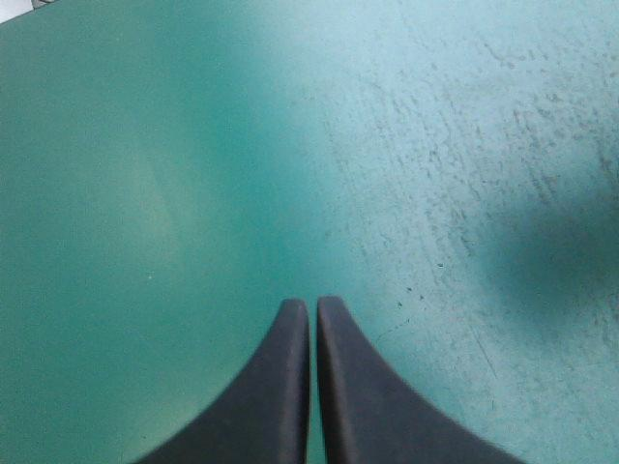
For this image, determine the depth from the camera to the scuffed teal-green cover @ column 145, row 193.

It's roughly 431 millimeters from the lens.

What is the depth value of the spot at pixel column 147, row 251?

It's about 412 millimeters away.

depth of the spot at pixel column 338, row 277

373 millimeters.

